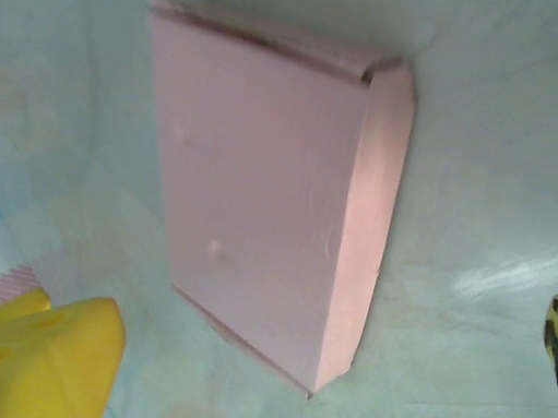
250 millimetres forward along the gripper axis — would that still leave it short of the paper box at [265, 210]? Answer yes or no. No
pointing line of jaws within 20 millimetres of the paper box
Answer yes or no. No
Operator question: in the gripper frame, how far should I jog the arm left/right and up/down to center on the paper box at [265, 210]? Left by 32 millimetres, down by 46 millimetres
